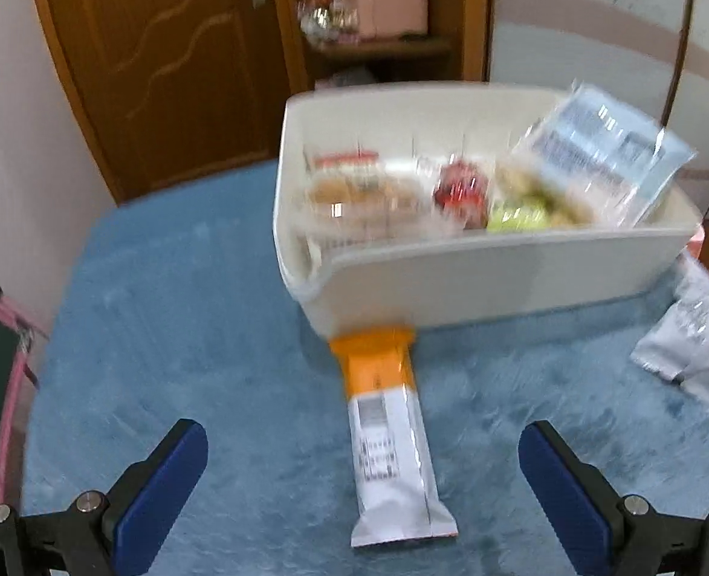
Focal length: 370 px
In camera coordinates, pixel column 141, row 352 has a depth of 25.6cm.
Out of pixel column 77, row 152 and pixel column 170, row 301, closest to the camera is pixel column 170, row 301.
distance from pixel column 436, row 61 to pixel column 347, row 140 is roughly 63.4cm
